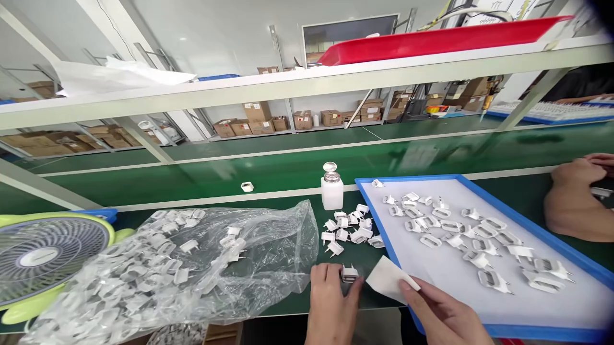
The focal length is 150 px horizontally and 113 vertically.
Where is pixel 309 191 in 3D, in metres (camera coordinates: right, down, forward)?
(0.019, 0.096, 0.534)

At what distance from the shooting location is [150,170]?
772 mm

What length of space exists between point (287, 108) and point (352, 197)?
9.778 feet

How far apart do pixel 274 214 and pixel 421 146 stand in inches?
72.10

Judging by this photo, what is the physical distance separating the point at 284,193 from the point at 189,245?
12.34 inches

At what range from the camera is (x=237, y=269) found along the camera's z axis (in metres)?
0.349

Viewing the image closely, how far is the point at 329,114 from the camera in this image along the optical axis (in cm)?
313.7

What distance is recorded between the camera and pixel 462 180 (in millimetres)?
497

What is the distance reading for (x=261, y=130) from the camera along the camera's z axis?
10.133 ft

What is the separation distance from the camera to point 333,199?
1.407 feet

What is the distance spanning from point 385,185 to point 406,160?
1658 mm

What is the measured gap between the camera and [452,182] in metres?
0.499

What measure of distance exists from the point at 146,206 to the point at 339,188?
2.288 feet

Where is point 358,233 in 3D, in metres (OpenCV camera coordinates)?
(0.133, 0.205, 0.371)

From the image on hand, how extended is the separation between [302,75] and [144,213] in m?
0.934

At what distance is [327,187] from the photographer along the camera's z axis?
0.401 meters

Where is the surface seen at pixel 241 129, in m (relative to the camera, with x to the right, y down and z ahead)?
(-1.301, -1.136, 3.081)

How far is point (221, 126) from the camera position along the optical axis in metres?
3.154
